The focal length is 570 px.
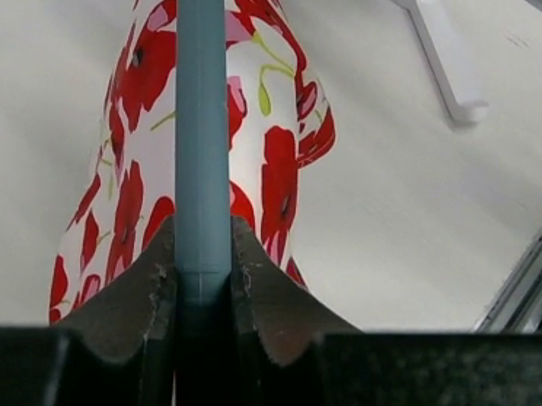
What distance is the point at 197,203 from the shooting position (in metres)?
0.109

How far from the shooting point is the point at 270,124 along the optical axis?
0.209 meters

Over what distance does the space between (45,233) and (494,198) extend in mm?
426

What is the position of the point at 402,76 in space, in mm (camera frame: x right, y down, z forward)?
(139, -136, 610)

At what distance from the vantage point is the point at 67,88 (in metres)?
0.525

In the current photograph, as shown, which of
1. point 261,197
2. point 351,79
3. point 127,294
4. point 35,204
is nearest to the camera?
point 127,294

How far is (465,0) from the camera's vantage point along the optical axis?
0.667 meters

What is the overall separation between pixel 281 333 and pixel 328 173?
47.7cm

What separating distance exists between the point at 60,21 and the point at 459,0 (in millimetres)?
454

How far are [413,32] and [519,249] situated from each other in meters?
0.256

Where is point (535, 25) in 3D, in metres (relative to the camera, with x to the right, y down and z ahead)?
(0.307, -0.209, 0.675)

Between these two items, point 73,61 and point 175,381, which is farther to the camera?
point 73,61

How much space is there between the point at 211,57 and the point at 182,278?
4.8cm

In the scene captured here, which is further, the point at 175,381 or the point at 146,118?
the point at 146,118

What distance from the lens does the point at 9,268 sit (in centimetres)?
45.2

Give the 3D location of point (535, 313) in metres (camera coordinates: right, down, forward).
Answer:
(0.235, 0.098, 0.540)

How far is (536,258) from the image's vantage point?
1.845ft

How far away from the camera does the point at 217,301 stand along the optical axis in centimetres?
10.4

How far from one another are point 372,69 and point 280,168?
42.7cm

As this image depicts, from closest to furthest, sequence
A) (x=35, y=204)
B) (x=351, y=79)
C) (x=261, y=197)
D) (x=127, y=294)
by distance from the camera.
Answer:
(x=127, y=294) → (x=261, y=197) → (x=35, y=204) → (x=351, y=79)

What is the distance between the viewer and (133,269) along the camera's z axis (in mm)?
103

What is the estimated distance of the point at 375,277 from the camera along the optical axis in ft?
1.711

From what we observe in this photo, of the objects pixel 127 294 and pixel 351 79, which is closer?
pixel 127 294
